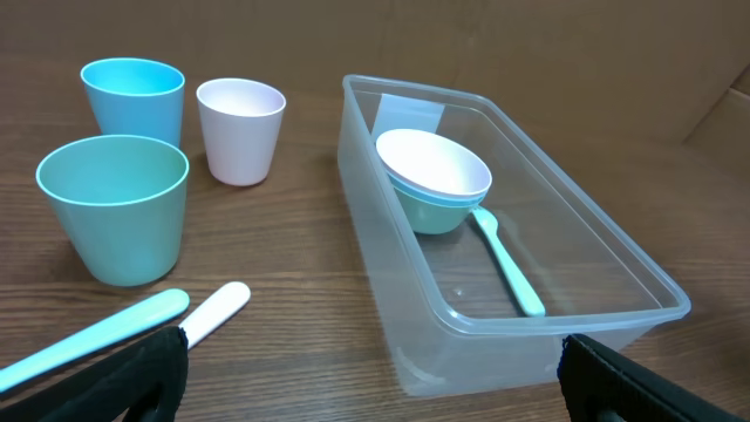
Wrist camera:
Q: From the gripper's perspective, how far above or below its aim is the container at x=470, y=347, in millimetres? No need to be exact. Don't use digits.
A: Seventy-nine millimetres down
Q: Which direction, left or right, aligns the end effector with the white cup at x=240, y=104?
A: Left
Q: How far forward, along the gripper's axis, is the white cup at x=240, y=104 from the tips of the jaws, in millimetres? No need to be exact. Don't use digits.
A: Three hundred eight millimetres
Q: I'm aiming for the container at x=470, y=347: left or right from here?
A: Right
